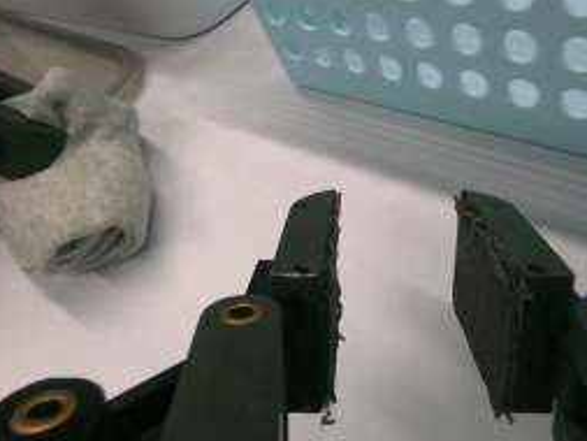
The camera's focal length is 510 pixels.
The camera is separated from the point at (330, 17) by 0.157 m.
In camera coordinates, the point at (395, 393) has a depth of 0.118 m.
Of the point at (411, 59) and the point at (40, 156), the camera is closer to the point at (411, 59).
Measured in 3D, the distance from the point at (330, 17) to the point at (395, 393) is 0.113 m.
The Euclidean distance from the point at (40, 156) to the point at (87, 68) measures 0.124 m.
